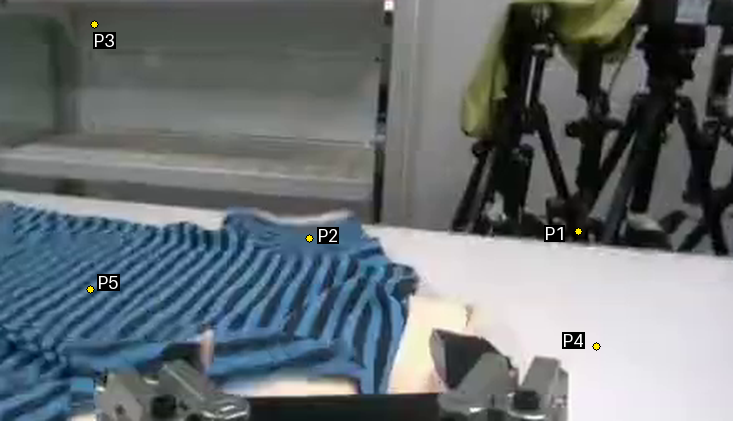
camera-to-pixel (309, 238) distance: 557 millimetres
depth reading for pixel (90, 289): 417 millimetres
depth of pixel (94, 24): 1426 millimetres
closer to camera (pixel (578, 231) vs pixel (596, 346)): Pixel (596, 346)
